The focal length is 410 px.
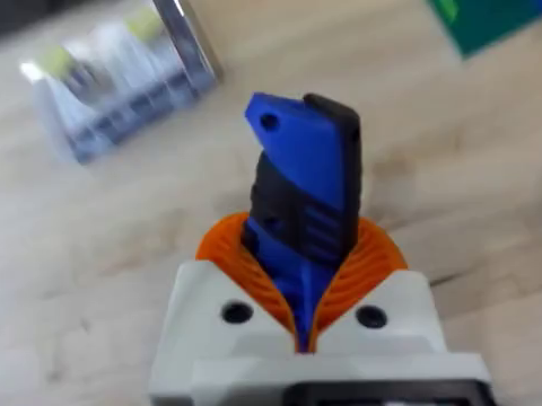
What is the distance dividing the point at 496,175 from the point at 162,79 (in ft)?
1.144

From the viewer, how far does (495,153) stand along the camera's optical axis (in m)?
0.384

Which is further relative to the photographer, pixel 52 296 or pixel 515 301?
pixel 52 296

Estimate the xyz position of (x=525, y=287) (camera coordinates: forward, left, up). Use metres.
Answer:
(0.363, -0.230, -0.076)

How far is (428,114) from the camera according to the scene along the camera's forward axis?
404 mm

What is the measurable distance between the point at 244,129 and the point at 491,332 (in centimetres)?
31.3

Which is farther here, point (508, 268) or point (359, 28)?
point (359, 28)

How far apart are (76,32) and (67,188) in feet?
0.650

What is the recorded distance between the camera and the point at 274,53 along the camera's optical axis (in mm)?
452

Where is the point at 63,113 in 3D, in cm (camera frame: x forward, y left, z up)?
(46.0, 22.6, 9.8)

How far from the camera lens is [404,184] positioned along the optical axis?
1.314 ft

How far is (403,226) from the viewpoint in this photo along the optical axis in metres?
0.395

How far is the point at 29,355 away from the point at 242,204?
28.8 centimetres

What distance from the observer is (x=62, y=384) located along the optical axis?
1.481 feet

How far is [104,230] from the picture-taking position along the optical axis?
0.471 metres

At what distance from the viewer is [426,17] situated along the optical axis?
41.5 centimetres

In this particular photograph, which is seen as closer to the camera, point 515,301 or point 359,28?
point 515,301

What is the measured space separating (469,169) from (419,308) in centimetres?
31.2

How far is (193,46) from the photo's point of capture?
1.439 ft

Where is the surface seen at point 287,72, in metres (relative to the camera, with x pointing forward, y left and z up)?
(0.446, -0.018, 0.142)

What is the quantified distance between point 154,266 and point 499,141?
1.222 feet
